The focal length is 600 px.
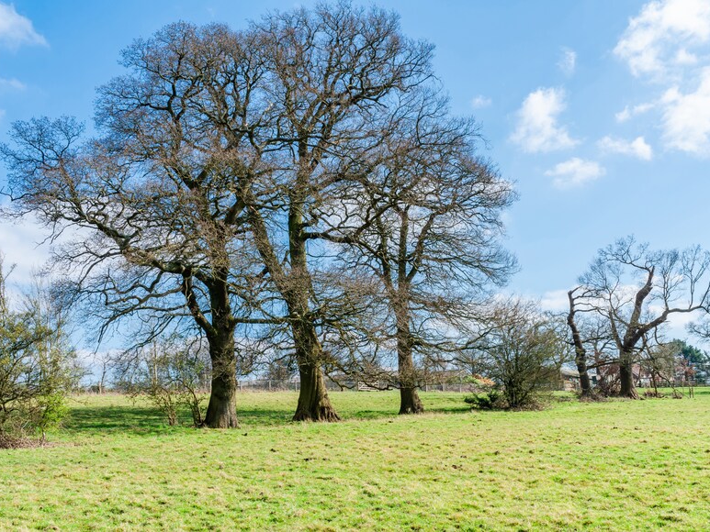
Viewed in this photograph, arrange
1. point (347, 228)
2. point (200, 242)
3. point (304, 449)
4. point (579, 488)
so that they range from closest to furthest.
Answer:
1. point (579, 488)
2. point (304, 449)
3. point (200, 242)
4. point (347, 228)

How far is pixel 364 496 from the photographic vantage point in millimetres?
8531

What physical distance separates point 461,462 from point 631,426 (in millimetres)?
8092

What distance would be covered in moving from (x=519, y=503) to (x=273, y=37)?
1728 centimetres

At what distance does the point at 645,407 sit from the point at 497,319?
34.8 feet

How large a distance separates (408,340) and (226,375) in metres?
5.91

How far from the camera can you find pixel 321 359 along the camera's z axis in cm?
1773

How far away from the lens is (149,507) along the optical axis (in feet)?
26.9

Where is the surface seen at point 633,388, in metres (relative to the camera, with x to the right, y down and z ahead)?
(17.10, 7.53, 36.46)

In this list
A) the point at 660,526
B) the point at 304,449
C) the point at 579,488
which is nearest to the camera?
the point at 660,526

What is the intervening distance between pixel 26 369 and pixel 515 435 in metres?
11.9

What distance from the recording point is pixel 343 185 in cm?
1926

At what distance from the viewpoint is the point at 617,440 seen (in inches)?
516

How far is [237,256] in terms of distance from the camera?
16315mm

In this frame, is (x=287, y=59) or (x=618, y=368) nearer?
(x=287, y=59)

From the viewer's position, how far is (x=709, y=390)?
49867 millimetres

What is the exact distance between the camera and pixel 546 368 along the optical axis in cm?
2474

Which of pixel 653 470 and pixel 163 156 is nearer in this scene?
pixel 653 470

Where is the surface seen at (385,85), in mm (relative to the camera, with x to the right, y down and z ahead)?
(1104, -6544, 21685)

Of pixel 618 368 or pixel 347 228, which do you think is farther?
pixel 618 368

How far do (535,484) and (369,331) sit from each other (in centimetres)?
892

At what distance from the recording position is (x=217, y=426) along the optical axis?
1821 centimetres

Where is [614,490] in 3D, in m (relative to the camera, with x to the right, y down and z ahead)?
(3.75, 3.24, 8.57)
